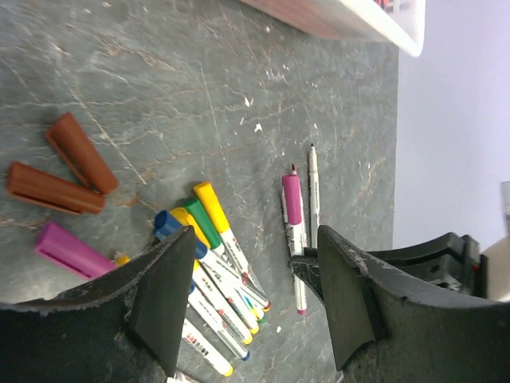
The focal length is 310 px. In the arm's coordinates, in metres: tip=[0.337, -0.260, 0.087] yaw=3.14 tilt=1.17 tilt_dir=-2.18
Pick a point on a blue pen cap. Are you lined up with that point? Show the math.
Blue pen cap: at (167, 225)
Spot straight below the gripper: (158, 221)
Error right in the image ≈ -0.009 m (measured parallel to the ground, though from here the point appears right of the landing spot)
Error up in the image ≈ 0.000 m
Image right, in the arm's axes = (cos(yaw), sin(yaw)) = (cos(3.14), sin(3.14)) = (-1.000, 0.002)
Image up, in the arm's axes = (-sin(yaw), cos(yaw)) = (-0.002, -1.000)
Move = error right × image right + error up × image up = -0.009 × (-1.000, 0.002) + 0.000 × (-0.002, -1.000) = (0.009, 0.000) m
New position = tip + move = (0.337, -0.260) + (0.009, 0.000) = (0.346, -0.260) m
Distance to move = √(0.009² + 0.000²) = 0.009 m
Lined up (within 0.02 m)? 0.009 < 0.02, so yes
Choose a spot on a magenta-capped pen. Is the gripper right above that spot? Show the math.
Magenta-capped pen: at (57, 245)
Spot straight below the gripper: (158, 221)
Error right in the image ≈ -0.061 m
Error up in the image ≈ -0.005 m
Image right, in the arm's axes = (cos(yaw), sin(yaw)) = (cos(3.14), sin(3.14)) = (-1.000, 0.002)
Image up, in the arm's axes = (-sin(yaw), cos(yaw)) = (-0.002, -1.000)
Move = error right × image right + error up × image up = -0.061 × (-1.000, 0.002) + (-0.005) × (-0.002, -1.000) = (0.061, 0.005) m
New position = tip + move = (0.337, -0.260) + (0.061, 0.005) = (0.398, -0.255) m
Distance to move = √(0.061² + 0.005²) = 0.061 m
Lined up (within 0.02 m)? 0.061 ≥ 0.02, so no
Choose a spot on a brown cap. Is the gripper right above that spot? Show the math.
Brown cap: at (66, 136)
Spot straight below the gripper: (158, 221)
Error right in the image ≈ -0.057 m
Error up in the image ≈ 0.045 m
Image right, in the arm's axes = (cos(yaw), sin(yaw)) = (cos(3.14), sin(3.14)) = (-1.000, 0.002)
Image up, in the arm's axes = (-sin(yaw), cos(yaw)) = (-0.002, -1.000)
Move = error right × image right + error up × image up = -0.057 × (-1.000, 0.002) + 0.045 × (-0.002, -1.000) = (0.057, -0.045) m
New position = tip + move = (0.337, -0.260) + (0.057, -0.045) = (0.394, -0.305) m
Distance to move = √(0.057² + (-0.045)²) = 0.073 m
Lined up (within 0.02 m)? 0.073 ≥ 0.02, so no
